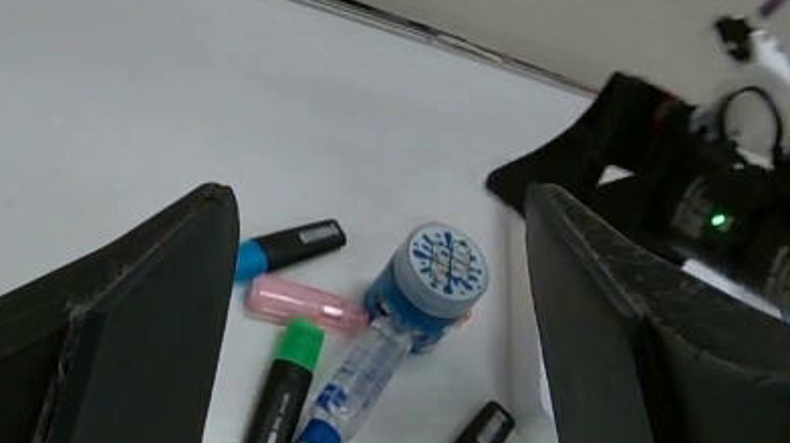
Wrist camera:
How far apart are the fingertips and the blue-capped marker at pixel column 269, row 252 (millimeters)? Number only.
401

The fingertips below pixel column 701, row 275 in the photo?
no

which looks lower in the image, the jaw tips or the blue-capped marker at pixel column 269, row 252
the blue-capped marker at pixel column 269, row 252

